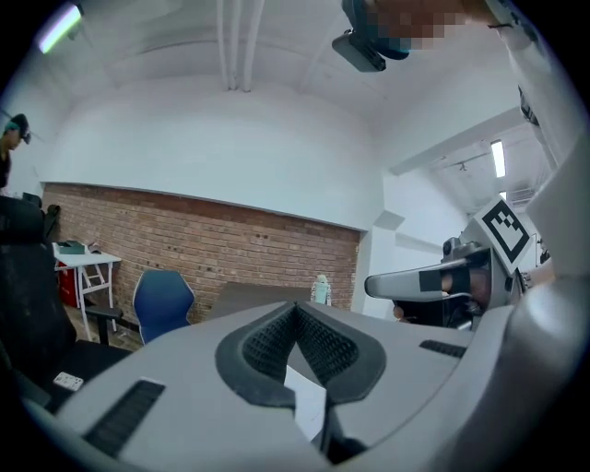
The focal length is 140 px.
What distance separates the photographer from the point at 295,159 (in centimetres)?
138.6

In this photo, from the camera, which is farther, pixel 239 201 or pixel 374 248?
pixel 374 248

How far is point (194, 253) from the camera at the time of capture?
1.168m

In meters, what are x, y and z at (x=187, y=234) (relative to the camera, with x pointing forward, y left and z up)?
(1.159, 1.037, -0.031)

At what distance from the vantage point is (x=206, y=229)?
3.999 feet

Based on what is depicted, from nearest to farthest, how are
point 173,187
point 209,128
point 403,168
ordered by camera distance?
1. point 173,187
2. point 209,128
3. point 403,168

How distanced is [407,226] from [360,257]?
1.061 m

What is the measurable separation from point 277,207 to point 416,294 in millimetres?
1259

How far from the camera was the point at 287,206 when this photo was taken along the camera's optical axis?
4.339 ft

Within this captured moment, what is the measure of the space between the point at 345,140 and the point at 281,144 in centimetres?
91.0

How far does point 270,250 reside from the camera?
1385 millimetres

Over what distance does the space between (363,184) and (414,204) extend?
48.45 inches

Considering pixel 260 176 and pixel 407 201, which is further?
pixel 407 201

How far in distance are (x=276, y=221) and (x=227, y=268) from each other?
26.49 inches

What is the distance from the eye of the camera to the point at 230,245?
1274mm

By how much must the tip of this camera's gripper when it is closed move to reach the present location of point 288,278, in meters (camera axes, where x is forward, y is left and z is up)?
(1.299, 0.080, -0.441)

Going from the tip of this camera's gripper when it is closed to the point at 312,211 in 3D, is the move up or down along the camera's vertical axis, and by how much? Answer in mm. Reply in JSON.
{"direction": "up", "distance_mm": 255}

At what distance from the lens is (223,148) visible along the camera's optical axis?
117.1 centimetres

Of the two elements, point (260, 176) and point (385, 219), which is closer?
point (260, 176)

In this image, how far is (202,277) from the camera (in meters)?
1.167

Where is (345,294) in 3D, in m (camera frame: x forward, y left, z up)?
(1.594, -0.622, -0.784)

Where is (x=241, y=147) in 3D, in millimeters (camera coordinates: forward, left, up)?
(1223, 536, 832)

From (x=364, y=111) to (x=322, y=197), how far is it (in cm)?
174.3

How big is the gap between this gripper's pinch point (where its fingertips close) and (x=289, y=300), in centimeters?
103.7

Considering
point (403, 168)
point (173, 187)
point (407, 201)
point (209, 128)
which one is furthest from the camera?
point (407, 201)

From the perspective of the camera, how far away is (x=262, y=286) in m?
1.273

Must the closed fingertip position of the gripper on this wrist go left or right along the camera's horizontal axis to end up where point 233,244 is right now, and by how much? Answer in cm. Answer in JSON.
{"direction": "left", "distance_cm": 60.1}
